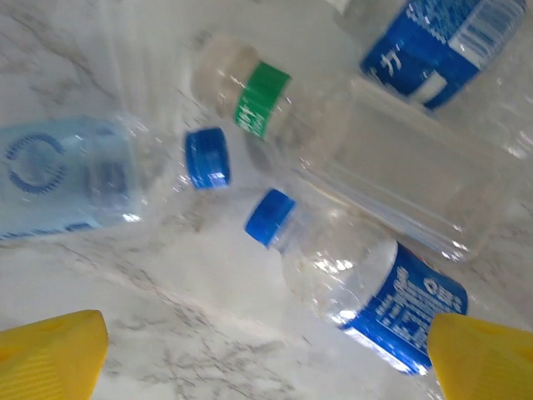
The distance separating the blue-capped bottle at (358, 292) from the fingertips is 3in.
